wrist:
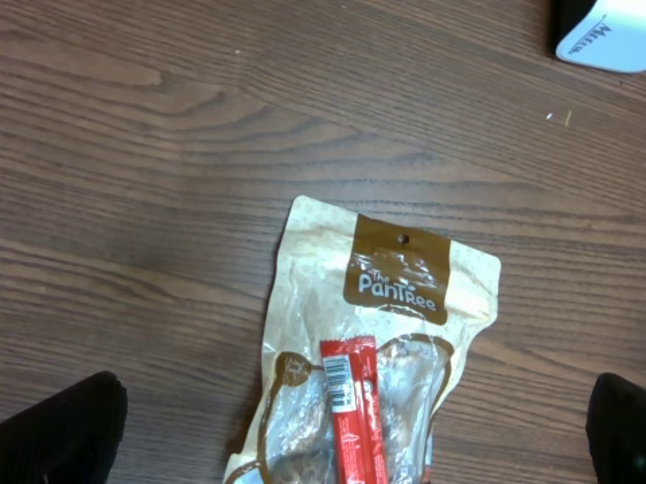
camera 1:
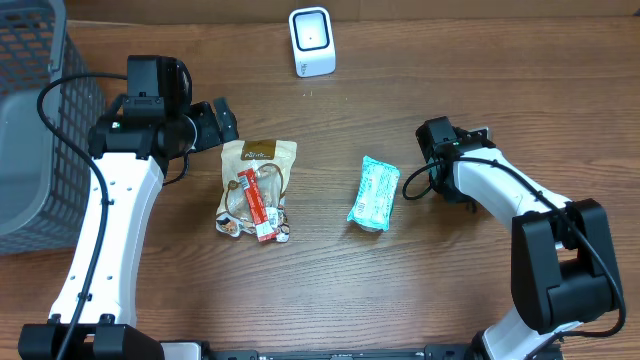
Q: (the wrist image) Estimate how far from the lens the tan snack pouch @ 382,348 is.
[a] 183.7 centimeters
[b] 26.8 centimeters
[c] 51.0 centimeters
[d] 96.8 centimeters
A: [b] 26.8 centimeters
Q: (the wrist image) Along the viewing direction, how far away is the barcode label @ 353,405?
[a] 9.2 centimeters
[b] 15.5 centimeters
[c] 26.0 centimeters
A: [c] 26.0 centimeters
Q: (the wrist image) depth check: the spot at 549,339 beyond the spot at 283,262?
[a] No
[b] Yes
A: [b] Yes
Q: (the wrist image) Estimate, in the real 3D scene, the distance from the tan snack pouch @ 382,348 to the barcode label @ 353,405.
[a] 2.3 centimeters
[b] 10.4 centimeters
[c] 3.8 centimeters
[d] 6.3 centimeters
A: [c] 3.8 centimeters
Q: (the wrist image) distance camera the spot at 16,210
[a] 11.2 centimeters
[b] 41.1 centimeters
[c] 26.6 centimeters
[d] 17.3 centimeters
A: [c] 26.6 centimeters
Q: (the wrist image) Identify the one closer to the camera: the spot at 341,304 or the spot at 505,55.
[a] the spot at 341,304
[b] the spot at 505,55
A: [a] the spot at 341,304
